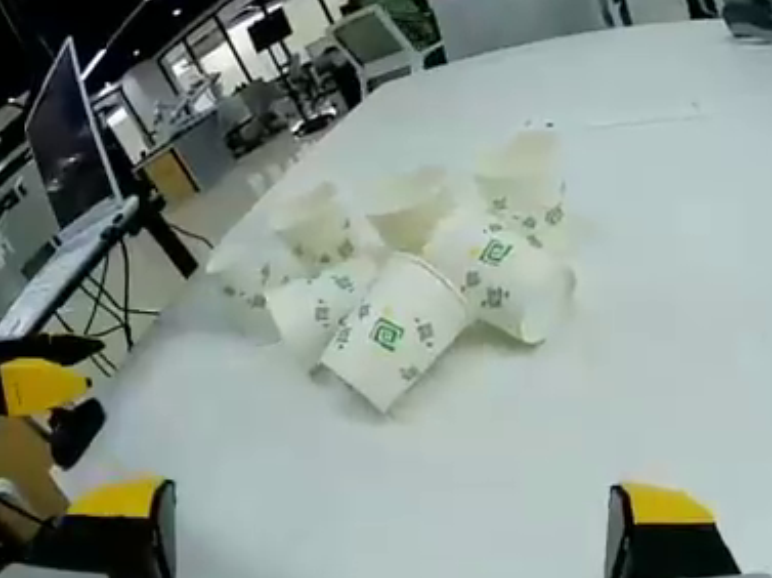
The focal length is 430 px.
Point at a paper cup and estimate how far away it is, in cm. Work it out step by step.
Pixel: (410, 318)
Endpoints: (352, 386), (440, 276)
Apparent span = √((440 − 352)² + (386 − 276)²) = 141 px
Actual span ≈ 8.1 cm
Depth = focal length × actual span / apparent span = 430 × 8.1 / 141 = 24.7 cm
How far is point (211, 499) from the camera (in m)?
0.263
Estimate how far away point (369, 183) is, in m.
0.582
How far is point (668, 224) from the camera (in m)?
0.282
